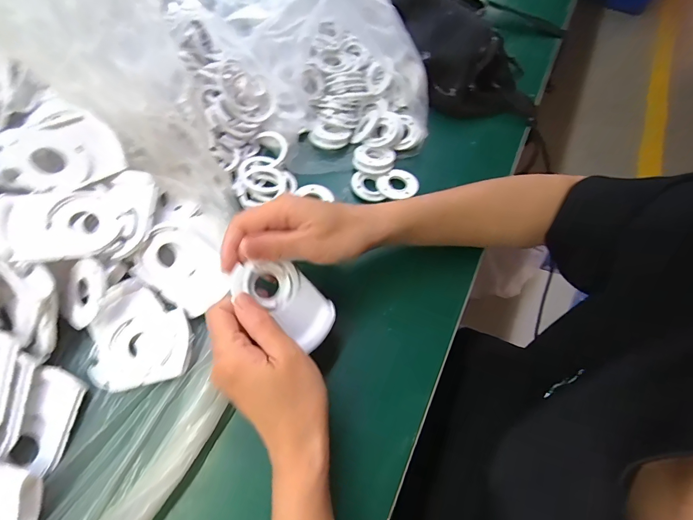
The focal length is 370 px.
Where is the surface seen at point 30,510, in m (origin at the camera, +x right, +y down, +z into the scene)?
(-0.212, 0.168, 0.246)

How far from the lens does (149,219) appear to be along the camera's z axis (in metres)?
0.328

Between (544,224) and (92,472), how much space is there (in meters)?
0.436

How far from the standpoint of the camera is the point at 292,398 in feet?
0.786

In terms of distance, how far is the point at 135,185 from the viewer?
1.107 feet

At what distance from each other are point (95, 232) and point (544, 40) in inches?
29.68

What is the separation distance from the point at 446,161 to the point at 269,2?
1.101 ft

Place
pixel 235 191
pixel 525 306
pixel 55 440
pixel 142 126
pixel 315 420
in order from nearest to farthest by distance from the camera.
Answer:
pixel 315 420 < pixel 55 440 < pixel 142 126 < pixel 235 191 < pixel 525 306

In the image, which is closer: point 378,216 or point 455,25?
point 378,216

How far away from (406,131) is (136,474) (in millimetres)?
436

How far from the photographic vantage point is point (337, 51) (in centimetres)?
46.6

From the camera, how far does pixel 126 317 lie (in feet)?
1.042

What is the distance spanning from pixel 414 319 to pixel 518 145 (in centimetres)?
32.8

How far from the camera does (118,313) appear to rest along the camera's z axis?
1.042 feet

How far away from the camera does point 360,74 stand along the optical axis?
1.462 feet

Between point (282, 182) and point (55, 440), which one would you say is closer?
point (55, 440)

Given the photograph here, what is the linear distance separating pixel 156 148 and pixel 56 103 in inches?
4.85

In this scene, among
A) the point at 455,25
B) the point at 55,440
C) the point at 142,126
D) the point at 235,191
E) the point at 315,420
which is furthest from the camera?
the point at 455,25

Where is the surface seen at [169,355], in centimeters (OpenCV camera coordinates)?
(-14.8, 8.0, 30.6)

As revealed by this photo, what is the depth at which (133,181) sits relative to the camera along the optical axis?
0.339 m

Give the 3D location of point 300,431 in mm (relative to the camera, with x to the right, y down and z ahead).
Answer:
(-30, 111, 236)

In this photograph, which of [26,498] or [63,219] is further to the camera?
[63,219]

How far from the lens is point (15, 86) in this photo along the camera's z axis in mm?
344
